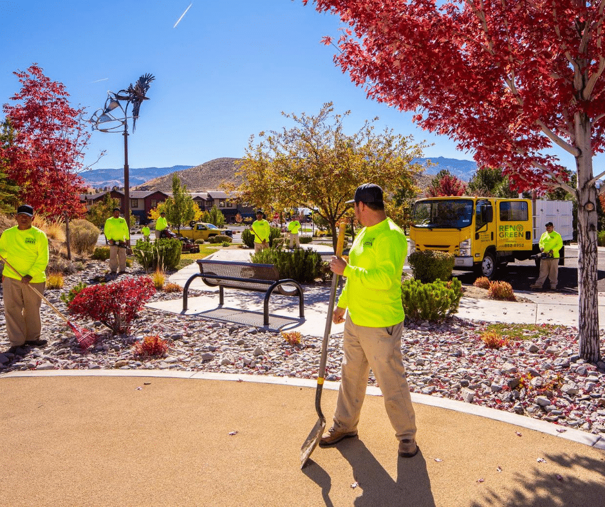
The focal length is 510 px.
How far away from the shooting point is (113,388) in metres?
5.04

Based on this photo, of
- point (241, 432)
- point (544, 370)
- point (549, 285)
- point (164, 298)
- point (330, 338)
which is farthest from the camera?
point (549, 285)

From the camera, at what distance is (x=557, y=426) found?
13.1ft

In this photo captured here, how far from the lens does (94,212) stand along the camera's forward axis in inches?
1806

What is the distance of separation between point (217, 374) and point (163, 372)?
61cm

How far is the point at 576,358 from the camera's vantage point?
5352 millimetres

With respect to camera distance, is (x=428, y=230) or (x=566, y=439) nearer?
(x=566, y=439)

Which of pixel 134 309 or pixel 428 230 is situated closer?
pixel 134 309

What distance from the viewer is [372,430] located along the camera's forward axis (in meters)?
4.02

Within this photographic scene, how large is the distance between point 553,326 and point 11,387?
22.7 ft

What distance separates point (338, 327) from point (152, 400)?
3.34 meters

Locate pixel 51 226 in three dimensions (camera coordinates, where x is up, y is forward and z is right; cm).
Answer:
(100, 1844, -915)

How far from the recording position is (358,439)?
12.6 ft

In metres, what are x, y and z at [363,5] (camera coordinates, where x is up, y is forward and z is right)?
(2.63, 5.38, 0.65)

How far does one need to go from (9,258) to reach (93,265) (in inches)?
390

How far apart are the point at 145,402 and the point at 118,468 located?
1242 mm

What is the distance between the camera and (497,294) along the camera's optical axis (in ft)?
34.7

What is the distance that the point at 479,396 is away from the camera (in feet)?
15.5

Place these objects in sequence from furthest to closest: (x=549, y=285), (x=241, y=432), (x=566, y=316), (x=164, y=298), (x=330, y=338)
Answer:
(x=549, y=285) > (x=164, y=298) > (x=566, y=316) > (x=330, y=338) > (x=241, y=432)

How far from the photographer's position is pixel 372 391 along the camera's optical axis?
16.0 feet

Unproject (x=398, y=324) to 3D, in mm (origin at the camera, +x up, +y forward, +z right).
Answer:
(-485, 3453, 656)

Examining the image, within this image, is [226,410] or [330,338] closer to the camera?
[226,410]

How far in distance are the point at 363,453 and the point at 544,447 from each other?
4.29ft
